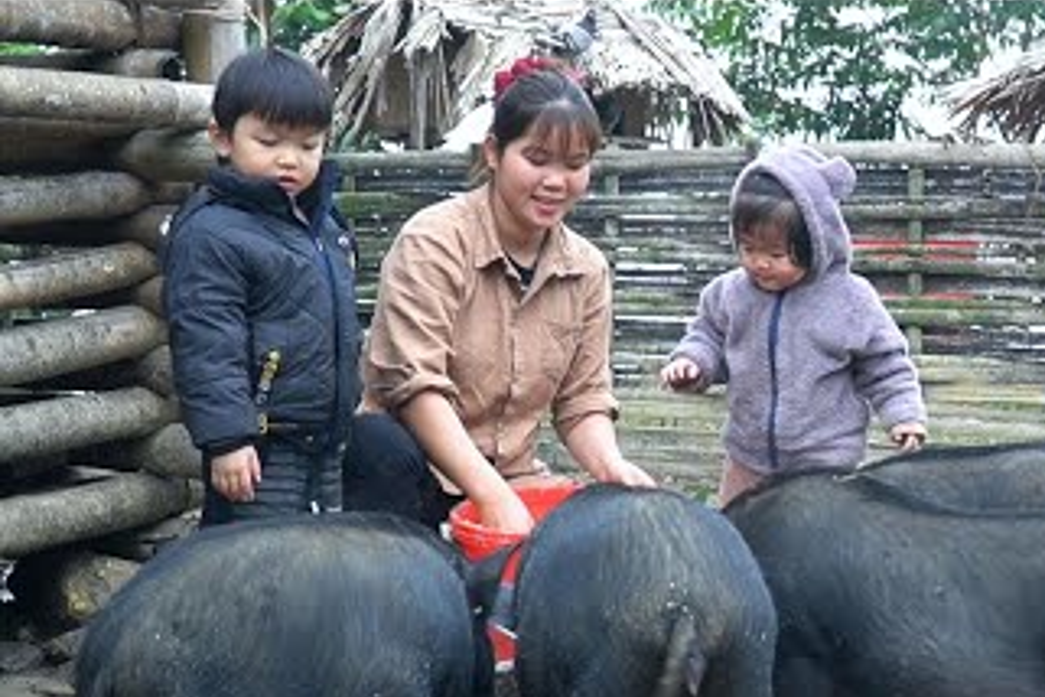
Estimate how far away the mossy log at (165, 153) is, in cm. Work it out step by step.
Edge pixels: (114, 156), (214, 156)
True span ≈ 30.9 cm
Span in pixels = 214 − 114 = 100 px
Focal length ≈ 1820 px
Distance from the camera = focal length × true span ÷ span in pixels = 1820 × 30.9 ÷ 100 = 562.4 cm
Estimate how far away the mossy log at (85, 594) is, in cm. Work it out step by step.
Edge pixels: (42, 566), (139, 566)
True span ≈ 29.8 cm
Span in pixels = 139 − 42 = 97 px
Distance from the camera = focal length × true span ÷ span in pixels = 1820 × 29.8 ÷ 97 = 559.1 cm
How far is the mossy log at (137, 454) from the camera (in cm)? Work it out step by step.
Edge pixels: (84, 456), (202, 467)
True span ≈ 37.1 cm
Span in pixels = √((202 − 84)² + (467 − 456)²) = 119 px
Distance from the camera = focal length × true span ÷ span in pixels = 1820 × 37.1 ÷ 119 = 567.4 cm
